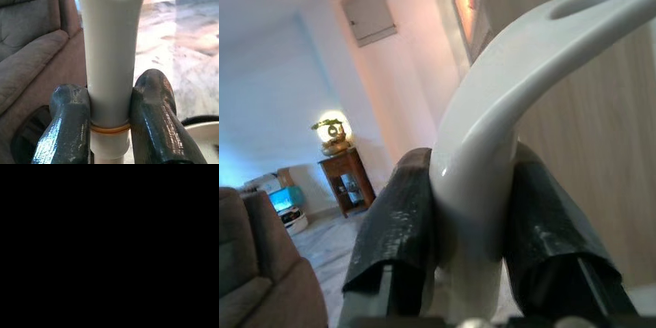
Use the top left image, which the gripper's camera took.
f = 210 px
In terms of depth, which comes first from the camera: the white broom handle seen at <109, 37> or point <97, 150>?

white broom handle seen at <109, 37>

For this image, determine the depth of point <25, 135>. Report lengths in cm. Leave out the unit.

79.5

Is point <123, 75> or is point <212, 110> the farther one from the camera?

point <212, 110>

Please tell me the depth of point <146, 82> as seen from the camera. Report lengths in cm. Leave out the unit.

9.9

